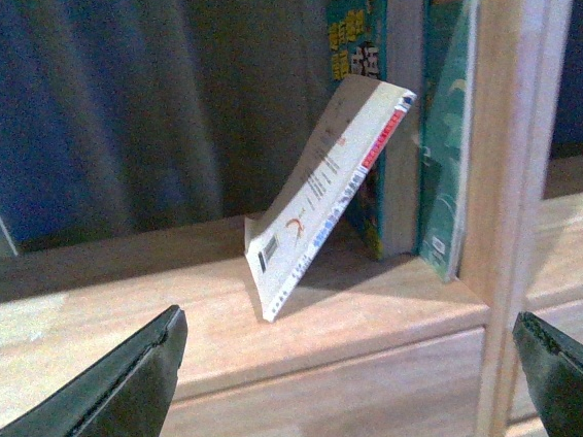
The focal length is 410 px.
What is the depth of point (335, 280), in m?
0.385
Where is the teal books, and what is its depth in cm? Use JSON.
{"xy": [446, 169], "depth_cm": 33.5}
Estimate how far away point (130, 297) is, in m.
0.399
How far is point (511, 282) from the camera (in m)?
0.324
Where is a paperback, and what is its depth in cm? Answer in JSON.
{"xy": [327, 191], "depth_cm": 32.6}
